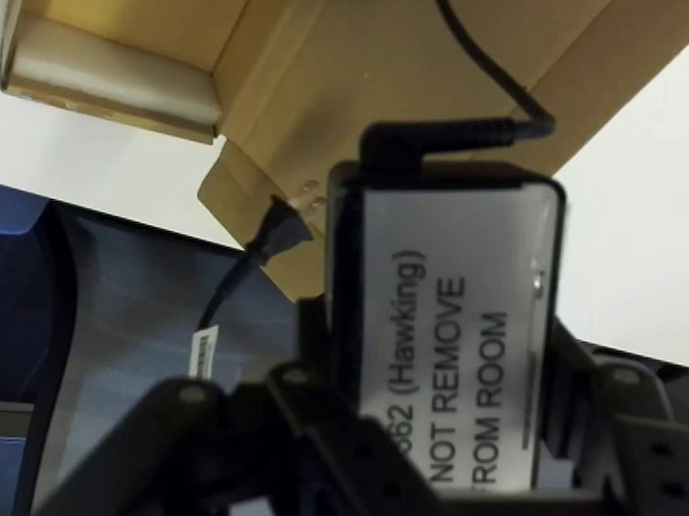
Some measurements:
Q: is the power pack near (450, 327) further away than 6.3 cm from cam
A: yes
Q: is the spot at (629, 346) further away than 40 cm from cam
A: yes
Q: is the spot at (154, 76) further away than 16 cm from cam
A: yes
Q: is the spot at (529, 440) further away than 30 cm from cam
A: no
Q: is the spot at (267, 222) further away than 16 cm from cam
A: yes
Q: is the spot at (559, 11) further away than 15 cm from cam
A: yes
